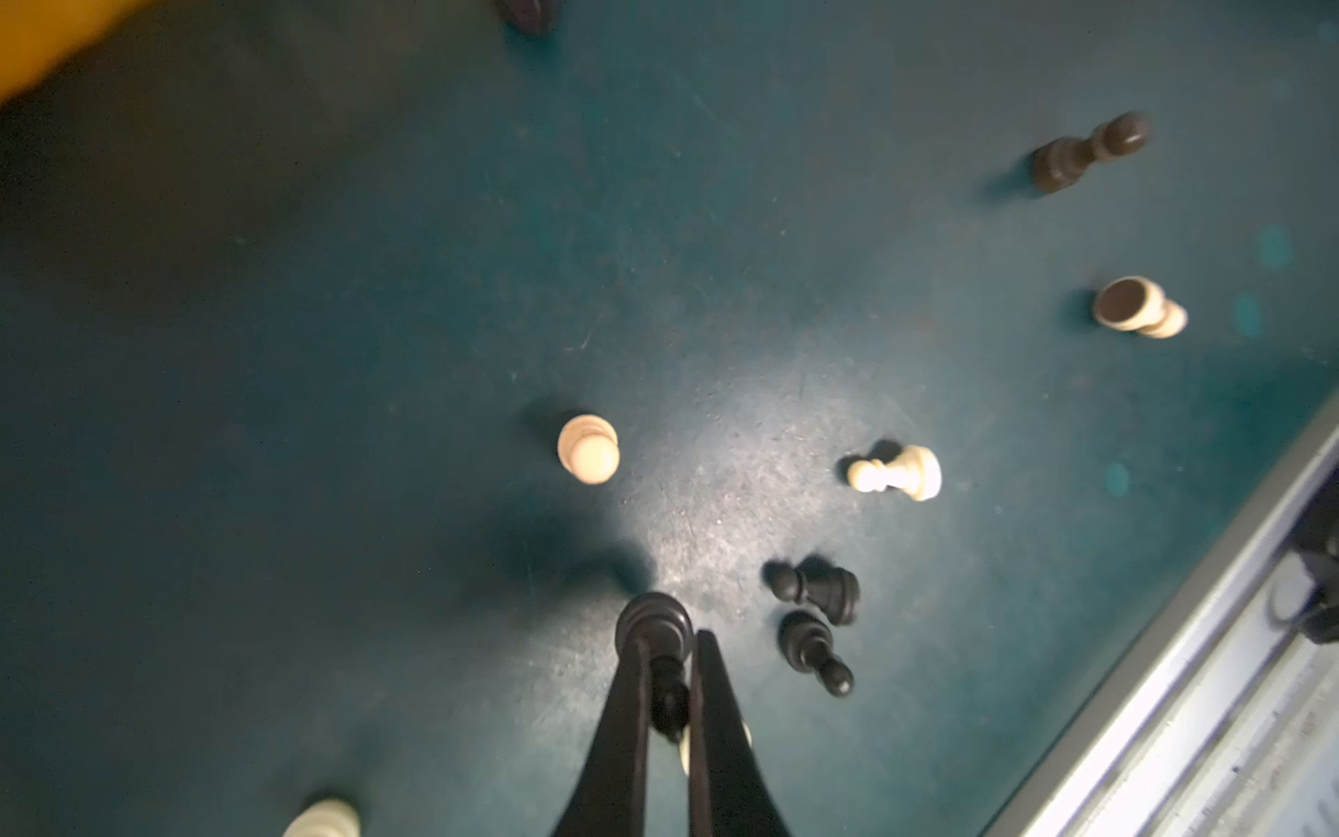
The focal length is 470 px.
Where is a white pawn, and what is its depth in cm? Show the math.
Position in the image: (913, 475)
Edges: (854, 463), (941, 477)
Apparent size = sqrt((941 - 854)**2 + (477 - 463)**2) = 88 px
True size ~ 2.7 cm
Distance from the camera = focal length * true size / apparent size = 470 * 2.7 / 88 = 14.4 cm
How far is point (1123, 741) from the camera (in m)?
0.172
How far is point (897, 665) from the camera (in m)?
0.153
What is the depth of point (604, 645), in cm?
13.2
